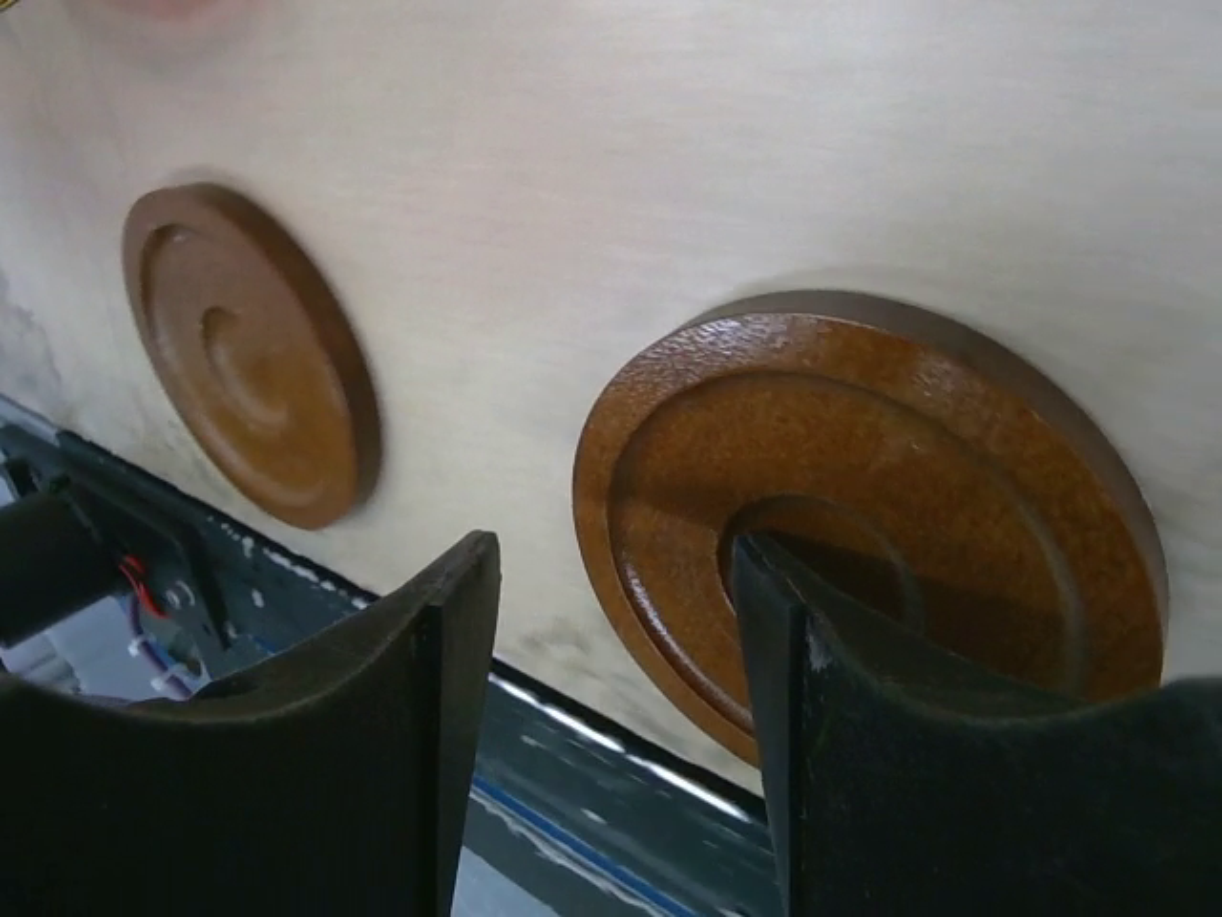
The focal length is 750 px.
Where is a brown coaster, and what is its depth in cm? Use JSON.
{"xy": [850, 425], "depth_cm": 12.0}
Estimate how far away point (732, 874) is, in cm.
21.1
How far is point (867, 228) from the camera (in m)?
0.12
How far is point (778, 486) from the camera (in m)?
0.13
